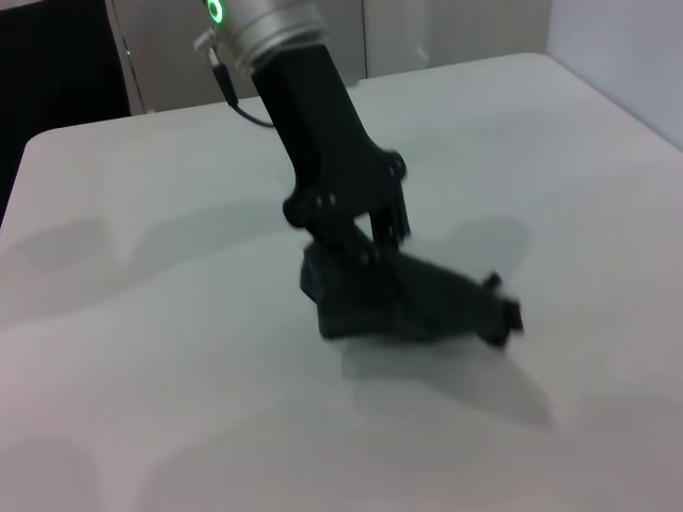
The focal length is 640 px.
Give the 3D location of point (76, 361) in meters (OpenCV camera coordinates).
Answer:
(-0.175, 0.066, 0.418)

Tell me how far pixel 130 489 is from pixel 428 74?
1.849ft

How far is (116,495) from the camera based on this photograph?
34.2 cm

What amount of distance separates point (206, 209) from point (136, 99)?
54.36 inches

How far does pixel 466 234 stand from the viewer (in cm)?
50.9

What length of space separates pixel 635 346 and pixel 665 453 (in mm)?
79

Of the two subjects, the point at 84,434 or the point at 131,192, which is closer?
the point at 84,434

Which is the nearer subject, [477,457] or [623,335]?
[477,457]

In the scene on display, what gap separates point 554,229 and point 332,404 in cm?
23.8

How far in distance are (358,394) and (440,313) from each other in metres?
0.08

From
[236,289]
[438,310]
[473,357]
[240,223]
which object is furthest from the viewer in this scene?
[240,223]

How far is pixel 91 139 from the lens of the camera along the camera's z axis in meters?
0.66

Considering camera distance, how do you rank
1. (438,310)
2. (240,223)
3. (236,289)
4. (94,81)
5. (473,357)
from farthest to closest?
1. (94,81)
2. (240,223)
3. (236,289)
4. (473,357)
5. (438,310)

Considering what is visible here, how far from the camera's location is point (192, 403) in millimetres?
387

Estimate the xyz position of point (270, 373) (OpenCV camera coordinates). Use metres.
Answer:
(-0.049, 0.072, 0.403)

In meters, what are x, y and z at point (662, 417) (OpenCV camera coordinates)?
(0.177, 0.090, 0.369)

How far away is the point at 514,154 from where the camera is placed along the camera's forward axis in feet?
1.97

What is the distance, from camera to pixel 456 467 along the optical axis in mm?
348

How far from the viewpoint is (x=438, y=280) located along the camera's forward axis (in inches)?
13.88

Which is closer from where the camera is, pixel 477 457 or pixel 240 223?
pixel 477 457

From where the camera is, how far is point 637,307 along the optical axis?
438mm

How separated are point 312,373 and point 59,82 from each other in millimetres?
1071

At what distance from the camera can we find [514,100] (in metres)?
0.69
